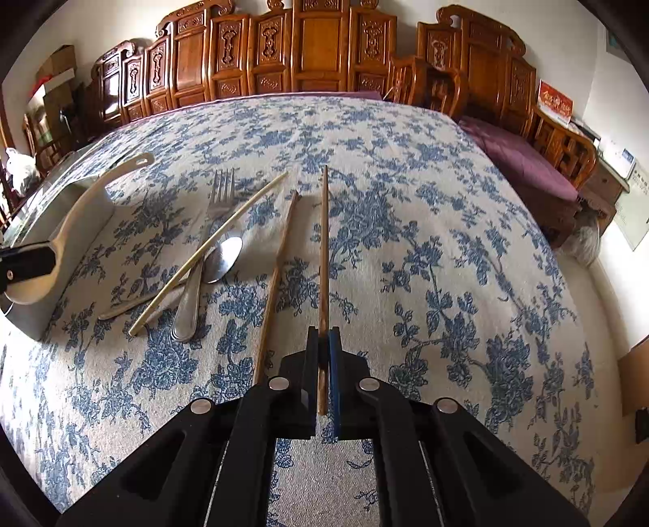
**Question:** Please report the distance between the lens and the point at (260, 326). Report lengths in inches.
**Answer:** approx. 5.9 inches

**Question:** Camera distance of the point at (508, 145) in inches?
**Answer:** approx. 24.9 inches

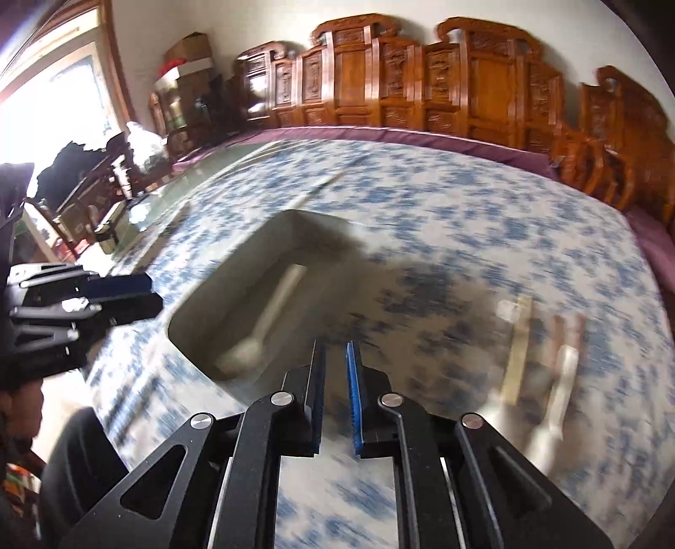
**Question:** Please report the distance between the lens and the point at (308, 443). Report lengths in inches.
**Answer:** approx. 2.5 inches

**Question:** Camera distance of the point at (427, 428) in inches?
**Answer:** approx. 2.5 inches

